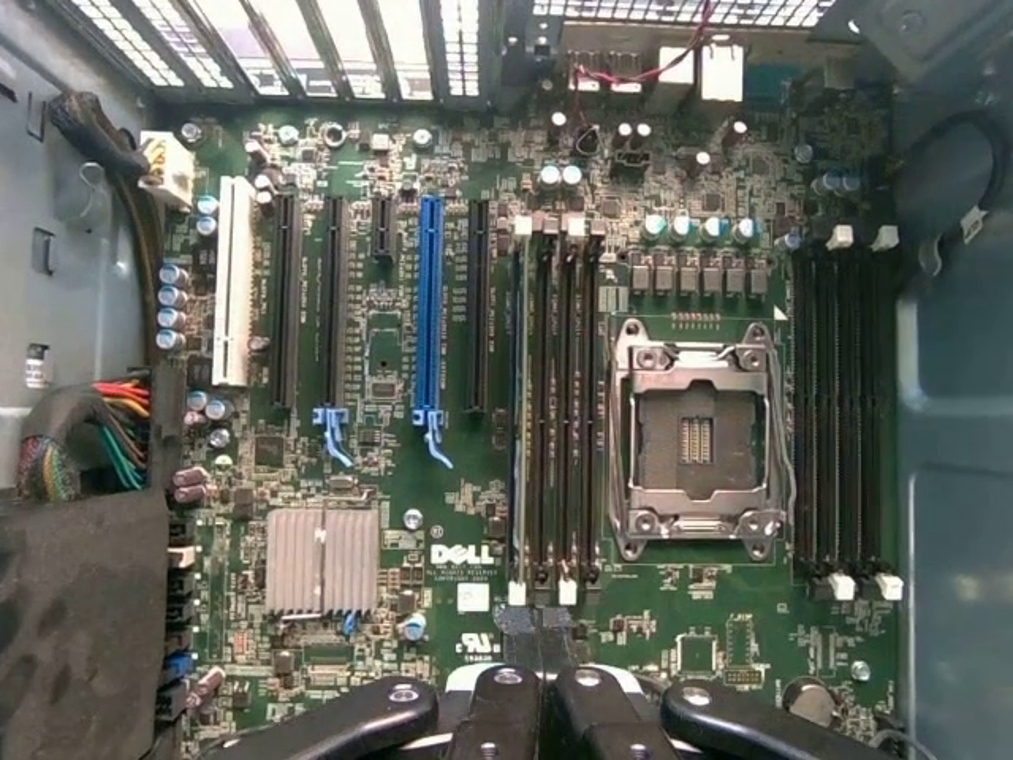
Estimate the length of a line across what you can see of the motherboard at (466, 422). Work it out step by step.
True size ≈ 30.7 cm
Endpoints: (187, 428), (891, 413)
Size in pixels = √((891 − 187)² + (428 − 413)²) = 704 px
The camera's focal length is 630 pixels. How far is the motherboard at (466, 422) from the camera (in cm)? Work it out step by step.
Depth = focal length × true size / size in pixels = 630 × 30.7 / 704 = 27.5 cm
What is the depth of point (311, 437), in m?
0.267
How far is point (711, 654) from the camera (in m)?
0.268
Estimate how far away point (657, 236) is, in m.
0.275
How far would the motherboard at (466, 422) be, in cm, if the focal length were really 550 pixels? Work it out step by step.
Depth = focal length × true size / size in pixels = 550 × 30.7 / 704 = 24.0 cm
